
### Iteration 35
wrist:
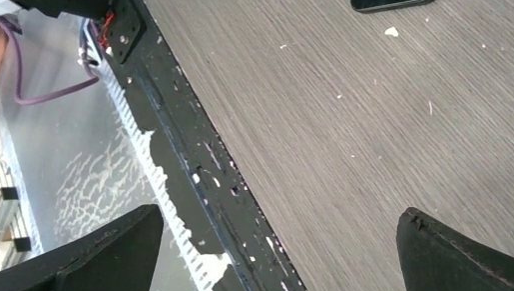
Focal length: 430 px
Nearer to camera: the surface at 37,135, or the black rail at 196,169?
black rail at 196,169

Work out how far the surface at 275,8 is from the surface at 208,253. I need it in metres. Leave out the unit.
0.251

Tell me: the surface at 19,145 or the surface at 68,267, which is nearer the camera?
surface at 68,267


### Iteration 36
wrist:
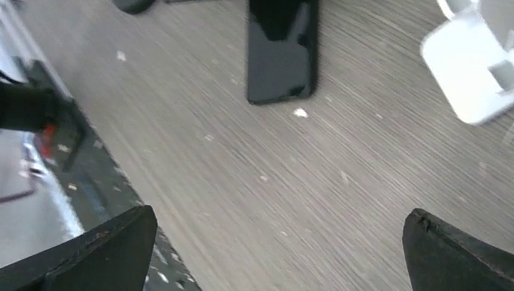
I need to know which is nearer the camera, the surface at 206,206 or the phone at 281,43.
phone at 281,43

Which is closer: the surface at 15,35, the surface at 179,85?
surface at 179,85


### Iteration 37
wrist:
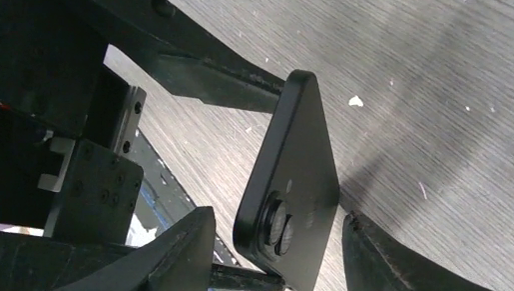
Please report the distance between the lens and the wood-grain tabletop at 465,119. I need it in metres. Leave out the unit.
0.207

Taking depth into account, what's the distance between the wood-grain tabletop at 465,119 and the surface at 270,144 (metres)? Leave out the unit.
0.118

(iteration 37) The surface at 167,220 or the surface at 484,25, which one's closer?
surface at 484,25

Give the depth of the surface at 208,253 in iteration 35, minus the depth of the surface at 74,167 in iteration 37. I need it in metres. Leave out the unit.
0.282

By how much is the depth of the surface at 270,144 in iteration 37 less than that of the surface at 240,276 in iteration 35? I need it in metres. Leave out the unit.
0.272

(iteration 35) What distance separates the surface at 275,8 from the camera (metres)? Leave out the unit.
0.401

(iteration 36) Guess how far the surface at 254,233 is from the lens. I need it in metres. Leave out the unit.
0.367

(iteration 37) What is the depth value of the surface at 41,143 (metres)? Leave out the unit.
0.163

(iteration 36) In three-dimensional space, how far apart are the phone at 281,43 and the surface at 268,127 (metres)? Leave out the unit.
0.069

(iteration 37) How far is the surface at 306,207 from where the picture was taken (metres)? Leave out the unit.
0.184

